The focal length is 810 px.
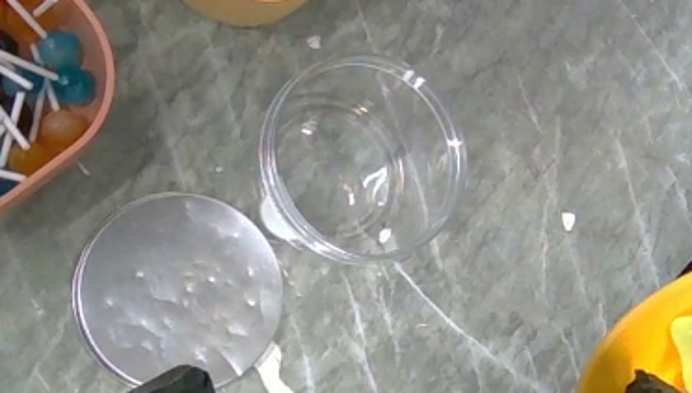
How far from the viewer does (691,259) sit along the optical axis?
448mm

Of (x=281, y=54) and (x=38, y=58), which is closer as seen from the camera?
(x=38, y=58)

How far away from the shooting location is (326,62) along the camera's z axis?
385 mm

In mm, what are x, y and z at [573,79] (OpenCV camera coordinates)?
(124, -64, 435)

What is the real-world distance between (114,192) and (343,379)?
0.417 feet

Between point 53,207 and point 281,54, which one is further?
point 281,54

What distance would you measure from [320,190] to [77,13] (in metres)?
0.123

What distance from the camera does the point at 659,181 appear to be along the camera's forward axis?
447 millimetres

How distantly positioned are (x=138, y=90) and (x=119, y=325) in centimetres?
9.8

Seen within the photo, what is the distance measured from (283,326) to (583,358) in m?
0.165

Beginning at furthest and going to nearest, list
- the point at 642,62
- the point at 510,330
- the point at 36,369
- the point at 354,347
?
the point at 642,62
the point at 510,330
the point at 354,347
the point at 36,369

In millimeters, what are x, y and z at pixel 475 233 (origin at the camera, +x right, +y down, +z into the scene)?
(66, 19, 401)

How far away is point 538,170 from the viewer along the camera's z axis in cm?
42.0

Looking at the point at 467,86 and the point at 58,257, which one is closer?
the point at 58,257

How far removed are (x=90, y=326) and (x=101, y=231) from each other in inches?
1.51

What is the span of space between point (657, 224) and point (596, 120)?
0.070 m

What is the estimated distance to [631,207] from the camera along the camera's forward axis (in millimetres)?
438

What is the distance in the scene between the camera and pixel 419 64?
0.403m

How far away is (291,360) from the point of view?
1.182 feet

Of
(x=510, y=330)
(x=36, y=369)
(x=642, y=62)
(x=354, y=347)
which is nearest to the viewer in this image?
(x=36, y=369)

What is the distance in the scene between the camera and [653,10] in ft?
1.514

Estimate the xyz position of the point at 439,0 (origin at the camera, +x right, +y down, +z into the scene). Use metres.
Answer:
(0.048, -0.097, 0.412)

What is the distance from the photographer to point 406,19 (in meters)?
0.404
